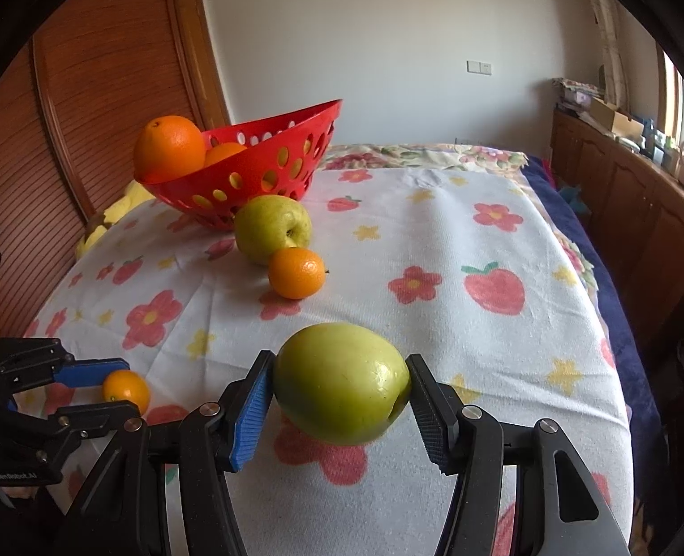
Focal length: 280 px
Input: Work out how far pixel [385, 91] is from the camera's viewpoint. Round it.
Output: 62 in, roughly.
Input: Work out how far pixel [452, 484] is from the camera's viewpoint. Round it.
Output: 4 in, roughly.
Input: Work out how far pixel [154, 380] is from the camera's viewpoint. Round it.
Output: 6 in, roughly.
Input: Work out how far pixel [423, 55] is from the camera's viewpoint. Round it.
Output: 51 in, roughly.
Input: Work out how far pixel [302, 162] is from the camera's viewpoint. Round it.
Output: 9 in, roughly.
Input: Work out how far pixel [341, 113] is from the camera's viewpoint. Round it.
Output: 69 in, roughly.
